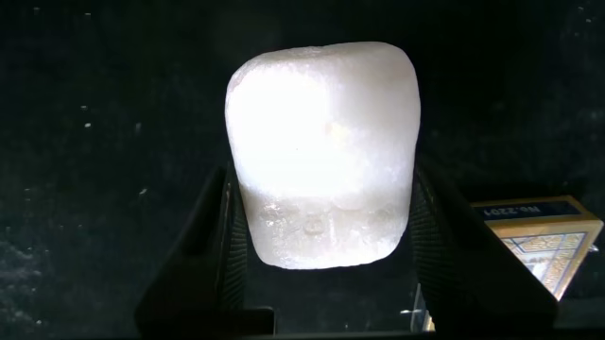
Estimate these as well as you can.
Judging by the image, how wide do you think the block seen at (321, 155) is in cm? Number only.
6.2
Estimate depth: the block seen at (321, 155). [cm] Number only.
9.9
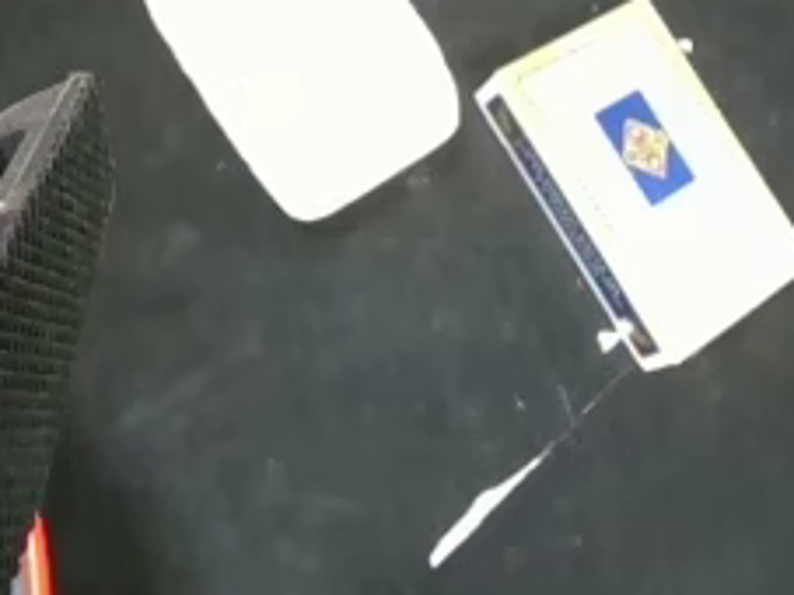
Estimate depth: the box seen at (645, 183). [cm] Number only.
32.4
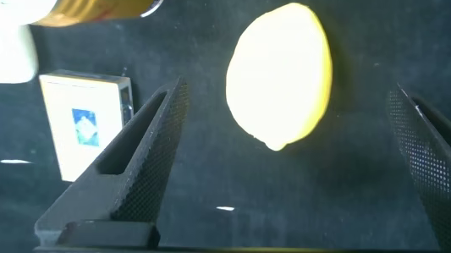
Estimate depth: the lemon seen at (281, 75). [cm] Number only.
15.5
